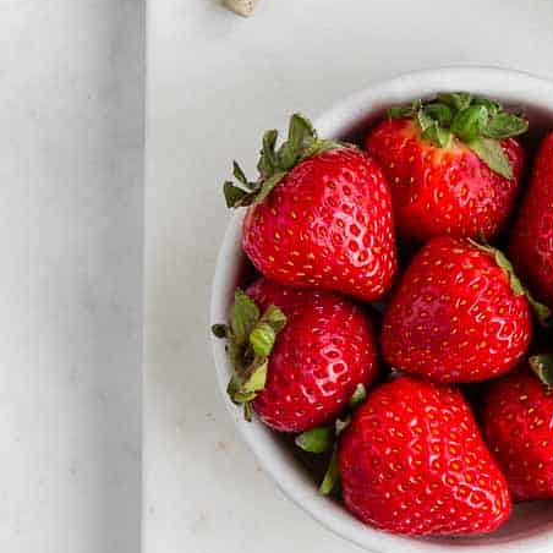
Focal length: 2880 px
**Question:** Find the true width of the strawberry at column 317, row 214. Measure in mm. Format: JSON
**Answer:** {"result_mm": 34}

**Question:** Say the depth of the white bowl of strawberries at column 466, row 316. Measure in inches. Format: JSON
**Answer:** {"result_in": 24.8}

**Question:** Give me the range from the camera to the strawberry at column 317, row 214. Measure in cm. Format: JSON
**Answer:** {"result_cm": 62.6}

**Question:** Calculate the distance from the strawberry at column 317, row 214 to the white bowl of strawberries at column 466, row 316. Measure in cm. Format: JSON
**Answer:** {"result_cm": 3.9}

